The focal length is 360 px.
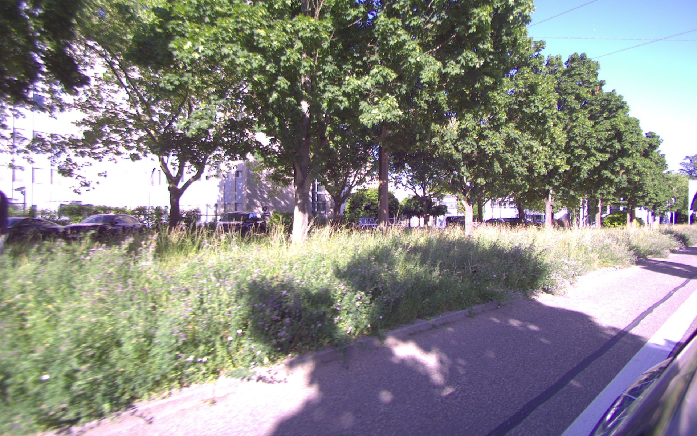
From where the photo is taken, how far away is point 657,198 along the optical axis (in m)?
41.5

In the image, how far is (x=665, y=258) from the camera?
44.1 feet

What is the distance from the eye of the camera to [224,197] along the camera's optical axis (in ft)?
122

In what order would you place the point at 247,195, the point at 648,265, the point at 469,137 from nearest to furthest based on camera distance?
1. the point at 648,265
2. the point at 469,137
3. the point at 247,195

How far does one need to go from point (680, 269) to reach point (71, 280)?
1460 cm

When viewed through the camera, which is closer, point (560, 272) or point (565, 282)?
point (560, 272)

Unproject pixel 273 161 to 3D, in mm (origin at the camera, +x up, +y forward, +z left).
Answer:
(1718, 12251, 2405)

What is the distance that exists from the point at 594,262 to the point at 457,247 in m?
4.53

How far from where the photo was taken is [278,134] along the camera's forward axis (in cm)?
1143

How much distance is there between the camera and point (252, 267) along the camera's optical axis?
5580 mm

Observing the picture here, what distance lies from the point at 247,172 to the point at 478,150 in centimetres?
2339

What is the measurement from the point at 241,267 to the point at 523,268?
17.6 ft

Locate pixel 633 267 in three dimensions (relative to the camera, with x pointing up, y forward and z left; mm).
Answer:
(-1555, 10957, -8809)

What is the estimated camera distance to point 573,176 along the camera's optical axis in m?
31.5

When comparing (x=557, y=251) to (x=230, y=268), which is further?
(x=557, y=251)

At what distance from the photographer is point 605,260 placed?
34.5 ft

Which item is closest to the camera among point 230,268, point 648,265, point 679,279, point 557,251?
point 230,268

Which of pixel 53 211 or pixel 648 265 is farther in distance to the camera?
pixel 53 211

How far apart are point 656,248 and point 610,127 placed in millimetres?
16148

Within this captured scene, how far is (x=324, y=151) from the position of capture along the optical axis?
13835 mm

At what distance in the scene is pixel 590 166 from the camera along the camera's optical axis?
80.7ft

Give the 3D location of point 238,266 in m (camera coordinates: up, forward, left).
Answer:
(-0.77, 5.52, 1.62)

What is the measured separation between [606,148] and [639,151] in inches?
265
